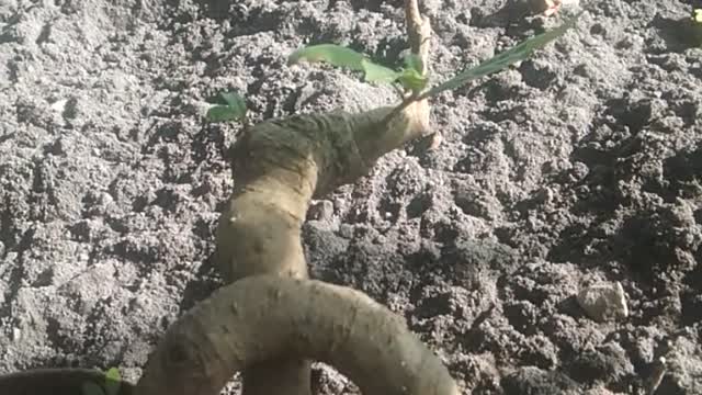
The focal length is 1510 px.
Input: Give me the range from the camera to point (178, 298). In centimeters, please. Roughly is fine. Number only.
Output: 65
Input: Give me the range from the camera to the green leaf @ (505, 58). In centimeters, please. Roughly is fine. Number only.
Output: 55
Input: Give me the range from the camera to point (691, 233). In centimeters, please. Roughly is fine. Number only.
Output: 63
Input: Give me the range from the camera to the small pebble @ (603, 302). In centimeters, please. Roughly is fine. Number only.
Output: 62
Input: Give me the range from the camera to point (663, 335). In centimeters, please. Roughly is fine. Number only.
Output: 60
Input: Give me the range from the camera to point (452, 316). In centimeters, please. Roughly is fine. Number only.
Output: 63
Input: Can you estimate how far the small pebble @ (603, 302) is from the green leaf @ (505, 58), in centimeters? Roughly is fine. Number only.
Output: 13
